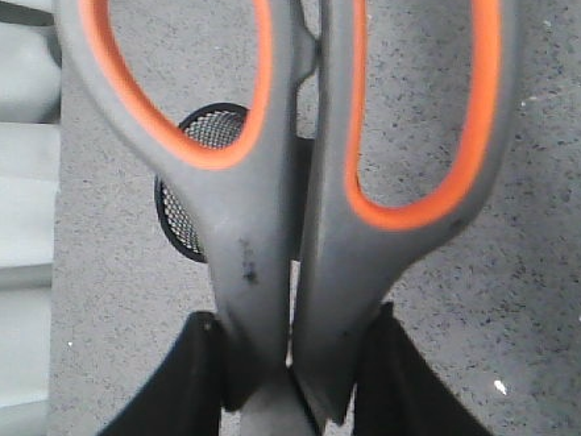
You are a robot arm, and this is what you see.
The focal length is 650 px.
[request] For this image, determine the depth of pixel <123, 67>. Answer in inches. No need to be exact. Return JSON.
[reply] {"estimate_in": 4}
[request] For this image, determine the depth of pixel <82, 214>. Answer in inches. No need to be exact. Return JSON.
[reply] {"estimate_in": 22}
[request] For this image, determine the depth of pixel <341, 326>. Answer in inches. No need to be exact. Return JSON.
[reply] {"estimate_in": 4}
[request] For this image, determine the depth of pixel <210, 419>. Answer in inches. No need to be exact. Return JSON.
[reply] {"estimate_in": 4}
[request] For this image, determine the depth of pixel <67, 154>. Answer in inches. No need to be exact. Return JSON.
[reply] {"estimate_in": 23}
[request] For this image, determine the depth of pixel <21, 173>. Answer in inches. No need to be exact. Return JSON.
[reply] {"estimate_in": 22}
[request] Give an estimate of the distance between pixel <21, 173> and pixel <123, 67>. Answer in inches. No need to be exact. Return JSON.
[reply] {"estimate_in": 19}
[request] i need the depth for pixel <243, 370>
Answer in inches. No need to be exact. Return JSON.
[reply] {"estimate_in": 4}
